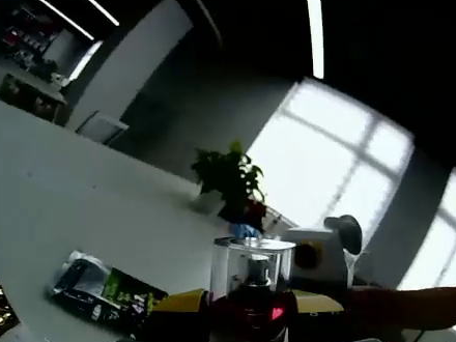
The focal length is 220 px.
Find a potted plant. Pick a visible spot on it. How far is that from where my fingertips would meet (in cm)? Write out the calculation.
Where the fingertips would meet: at (236, 283), depth ≈ 12.4 cm
Potted plant: at (229, 176), depth ≈ 101.8 cm
Forward = object depth - fingertip depth = 101.8 - 12.4 = 89.4 cm
Right of the fingertips ≈ -5.0 cm
Down from the fingertips ≈ -15.2 cm
Distance = √(forward² + right² + down²) = √(89.4² + (-5.0)² + (-15.2)²) = 90.8 cm
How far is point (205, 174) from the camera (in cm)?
100.6
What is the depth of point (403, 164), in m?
2.06
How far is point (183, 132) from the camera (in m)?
2.68
